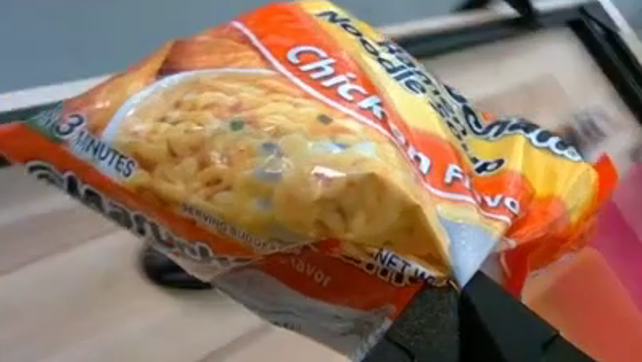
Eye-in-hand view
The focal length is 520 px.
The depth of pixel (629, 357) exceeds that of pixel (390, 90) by 0.243 meters.
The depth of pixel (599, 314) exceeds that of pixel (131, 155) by 0.263 meters.
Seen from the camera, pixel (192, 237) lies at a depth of 0.108 meters.
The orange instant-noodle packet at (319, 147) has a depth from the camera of 0.104 meters.
